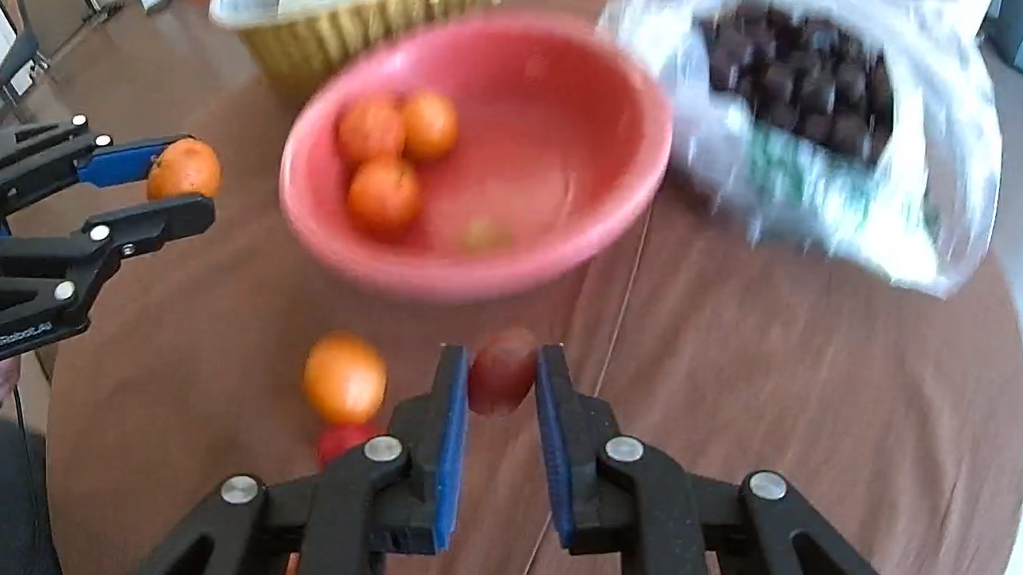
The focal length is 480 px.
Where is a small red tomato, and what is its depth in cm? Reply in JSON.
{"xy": [504, 364], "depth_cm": 11.6}
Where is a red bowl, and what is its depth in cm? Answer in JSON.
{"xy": [556, 164], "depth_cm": 27.1}
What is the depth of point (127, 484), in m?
0.182
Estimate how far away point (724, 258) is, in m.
0.219
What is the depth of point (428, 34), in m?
0.277
